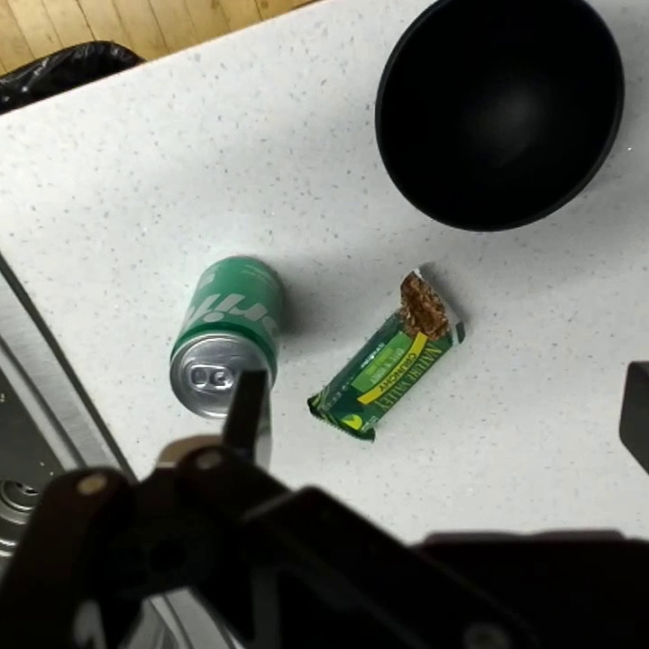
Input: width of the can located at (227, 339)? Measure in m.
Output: 0.052 m.
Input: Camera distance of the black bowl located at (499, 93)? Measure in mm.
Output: 371 mm.
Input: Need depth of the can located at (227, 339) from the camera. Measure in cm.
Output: 34.0 cm.
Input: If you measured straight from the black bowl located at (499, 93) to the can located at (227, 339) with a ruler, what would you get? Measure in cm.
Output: 20.5 cm.
